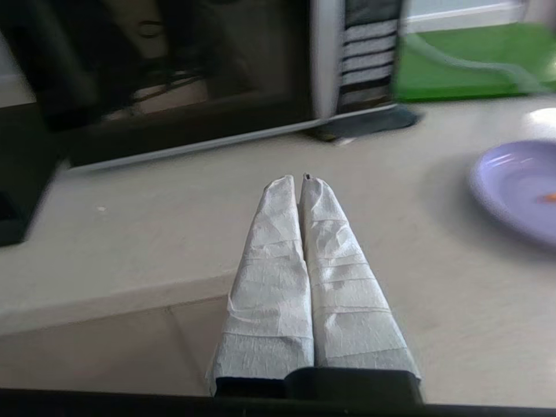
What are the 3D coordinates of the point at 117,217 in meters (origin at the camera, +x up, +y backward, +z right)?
(-0.012, -0.471, -0.206)

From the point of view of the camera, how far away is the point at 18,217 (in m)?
0.484

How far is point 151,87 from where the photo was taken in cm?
46.6

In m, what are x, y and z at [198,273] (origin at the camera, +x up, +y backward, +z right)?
(-0.070, -0.397, -0.085)

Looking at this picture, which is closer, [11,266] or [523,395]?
[523,395]

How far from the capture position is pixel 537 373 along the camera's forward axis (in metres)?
0.308

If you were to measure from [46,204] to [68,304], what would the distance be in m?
0.192

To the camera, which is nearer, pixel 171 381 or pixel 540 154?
pixel 171 381

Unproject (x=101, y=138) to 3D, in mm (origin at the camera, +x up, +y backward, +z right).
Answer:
(95, -492, -238)

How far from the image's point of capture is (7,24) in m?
0.389

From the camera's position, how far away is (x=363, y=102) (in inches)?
21.94

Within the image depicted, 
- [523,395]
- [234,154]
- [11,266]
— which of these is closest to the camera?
[523,395]

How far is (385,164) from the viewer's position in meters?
0.516

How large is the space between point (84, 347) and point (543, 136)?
2.119ft

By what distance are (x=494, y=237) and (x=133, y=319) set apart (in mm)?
398

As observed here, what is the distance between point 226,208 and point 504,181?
0.347 meters

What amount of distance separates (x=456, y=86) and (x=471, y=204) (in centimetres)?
27.7

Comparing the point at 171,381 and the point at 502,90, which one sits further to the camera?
the point at 502,90

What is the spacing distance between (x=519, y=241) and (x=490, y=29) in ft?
1.908

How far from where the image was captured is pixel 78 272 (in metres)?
0.408

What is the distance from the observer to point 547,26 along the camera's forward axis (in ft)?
2.558

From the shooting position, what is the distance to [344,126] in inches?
22.35

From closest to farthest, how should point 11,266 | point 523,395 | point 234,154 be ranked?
point 523,395
point 11,266
point 234,154
